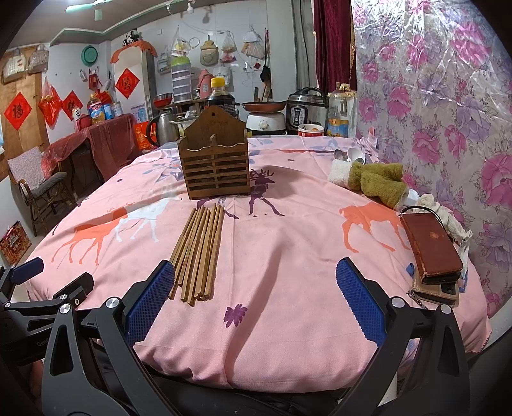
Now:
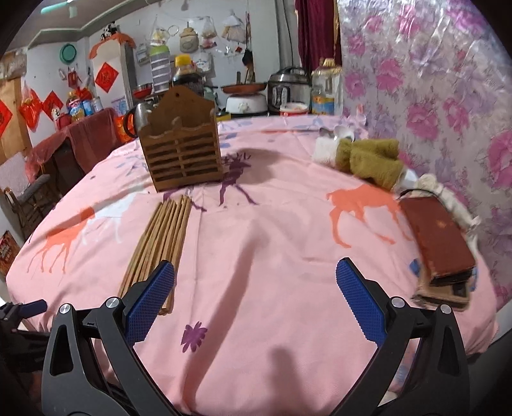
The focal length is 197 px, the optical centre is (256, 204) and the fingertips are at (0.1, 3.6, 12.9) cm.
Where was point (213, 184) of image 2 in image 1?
[242, 196]
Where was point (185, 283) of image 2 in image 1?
[224, 276]
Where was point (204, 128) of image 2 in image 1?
[238, 146]
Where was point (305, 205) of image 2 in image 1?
[322, 218]
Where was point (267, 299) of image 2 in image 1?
[292, 290]
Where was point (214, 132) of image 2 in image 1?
[246, 150]
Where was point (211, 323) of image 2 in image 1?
[249, 305]
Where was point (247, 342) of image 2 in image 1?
[276, 322]
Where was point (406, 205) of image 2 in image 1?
[406, 220]
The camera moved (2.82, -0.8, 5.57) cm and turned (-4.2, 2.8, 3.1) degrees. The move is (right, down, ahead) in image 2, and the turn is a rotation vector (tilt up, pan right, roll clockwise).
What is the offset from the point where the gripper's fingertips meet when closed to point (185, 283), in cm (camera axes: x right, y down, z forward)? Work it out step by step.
Same point in image 1: (224, 276)
Lens distortion: too large to triangulate
Estimated depth ≈ 19.6 cm
Right of the camera ≈ -7.9 cm
Down from the camera ≈ 8.7 cm
From the fingertips = (right, down, depth) - fingertips = (-7.9, 8.7, 19.6) - (0.1, 3.6, 12.9) = (-8.0, 5.1, 6.7) cm
Is that point where the fingertips would close? no
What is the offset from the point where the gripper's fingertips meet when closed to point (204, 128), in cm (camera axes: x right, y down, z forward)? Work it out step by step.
Same point in image 1: (238, 146)
Lens distortion: too large to triangulate
Estimated depth ≈ 31.2 cm
Right of the camera ≈ -8.9 cm
Down from the camera ≈ -13.1 cm
From the fingertips = (right, down, depth) - fingertips = (-8.9, -13.1, 31.2) - (0.1, 3.6, 12.9) = (-9.0, -16.7, 18.3) cm
Is that point where the fingertips would close? no
